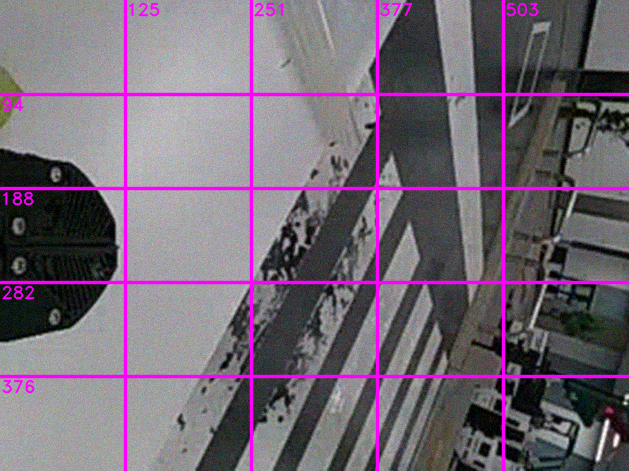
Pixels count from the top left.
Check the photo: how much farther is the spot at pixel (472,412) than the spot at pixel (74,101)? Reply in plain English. The gap is 8.26 meters.
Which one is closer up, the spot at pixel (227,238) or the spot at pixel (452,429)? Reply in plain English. The spot at pixel (227,238).
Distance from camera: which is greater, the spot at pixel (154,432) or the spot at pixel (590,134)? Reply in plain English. The spot at pixel (590,134).
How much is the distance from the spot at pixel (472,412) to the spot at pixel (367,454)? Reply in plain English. Around 5.22 meters.
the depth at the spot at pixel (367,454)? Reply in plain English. Its depth is about 4.04 meters.
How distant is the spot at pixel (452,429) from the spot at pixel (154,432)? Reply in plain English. Around 7.26 meters.
